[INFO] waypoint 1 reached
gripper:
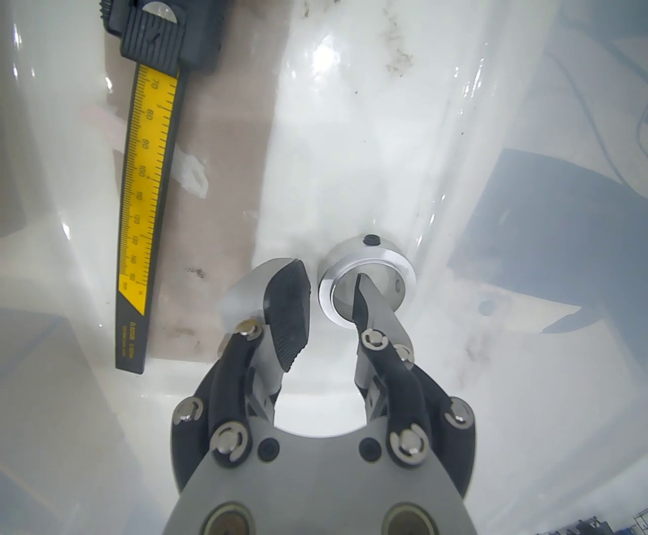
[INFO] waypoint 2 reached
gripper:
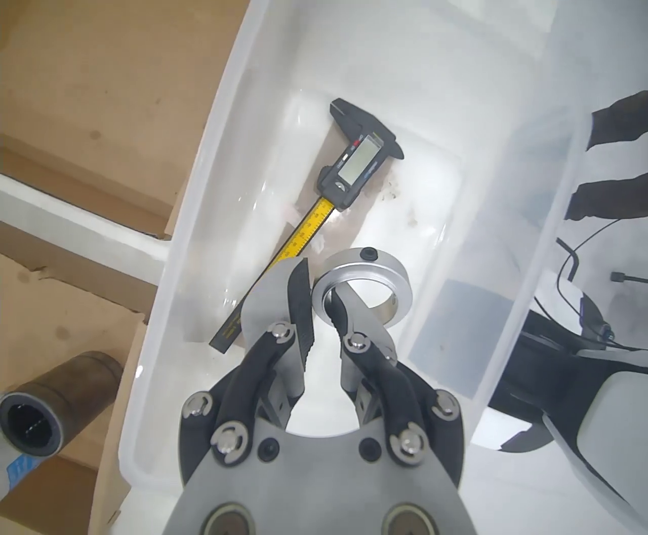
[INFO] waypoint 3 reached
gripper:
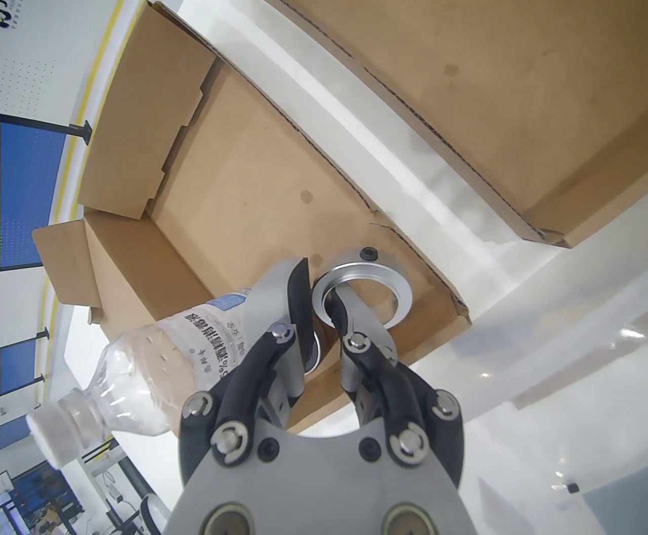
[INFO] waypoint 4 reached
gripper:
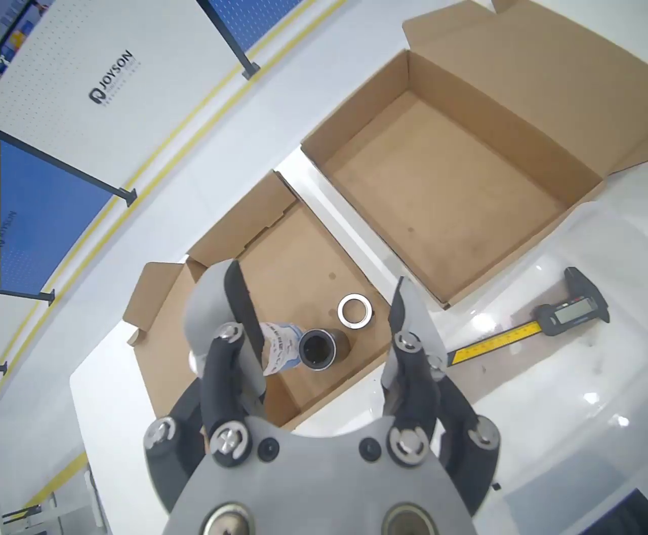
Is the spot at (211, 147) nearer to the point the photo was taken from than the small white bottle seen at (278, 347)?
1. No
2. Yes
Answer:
1
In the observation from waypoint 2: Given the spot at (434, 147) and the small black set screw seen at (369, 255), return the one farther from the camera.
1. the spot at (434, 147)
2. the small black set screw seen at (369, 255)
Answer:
1
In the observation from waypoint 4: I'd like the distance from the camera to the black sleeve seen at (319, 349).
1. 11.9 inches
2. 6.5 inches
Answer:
1
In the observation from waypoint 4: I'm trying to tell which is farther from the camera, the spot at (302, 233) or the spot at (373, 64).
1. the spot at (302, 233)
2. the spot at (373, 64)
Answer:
2
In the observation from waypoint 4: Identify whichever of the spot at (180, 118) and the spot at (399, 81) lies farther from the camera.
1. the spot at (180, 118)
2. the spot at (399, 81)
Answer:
1
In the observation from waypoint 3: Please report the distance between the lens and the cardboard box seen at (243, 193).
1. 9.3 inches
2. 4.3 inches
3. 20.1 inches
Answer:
1
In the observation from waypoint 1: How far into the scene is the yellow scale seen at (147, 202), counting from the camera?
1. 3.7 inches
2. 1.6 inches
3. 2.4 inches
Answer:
1
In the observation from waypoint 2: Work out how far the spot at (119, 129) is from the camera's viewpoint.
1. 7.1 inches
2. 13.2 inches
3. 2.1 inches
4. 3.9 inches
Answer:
1
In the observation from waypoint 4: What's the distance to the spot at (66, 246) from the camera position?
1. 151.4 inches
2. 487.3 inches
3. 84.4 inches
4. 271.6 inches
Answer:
3
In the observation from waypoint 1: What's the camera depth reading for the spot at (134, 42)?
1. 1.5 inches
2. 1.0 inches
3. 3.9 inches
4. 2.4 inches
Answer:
4
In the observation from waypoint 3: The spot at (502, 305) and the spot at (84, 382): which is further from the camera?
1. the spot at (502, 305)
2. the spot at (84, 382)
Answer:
2
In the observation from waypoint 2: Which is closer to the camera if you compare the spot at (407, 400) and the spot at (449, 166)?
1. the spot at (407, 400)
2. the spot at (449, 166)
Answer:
1
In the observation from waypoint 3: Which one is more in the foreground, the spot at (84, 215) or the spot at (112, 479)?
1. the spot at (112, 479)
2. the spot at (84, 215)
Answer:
2
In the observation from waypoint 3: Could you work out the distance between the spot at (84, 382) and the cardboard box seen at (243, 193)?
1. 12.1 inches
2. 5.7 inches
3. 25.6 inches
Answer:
3
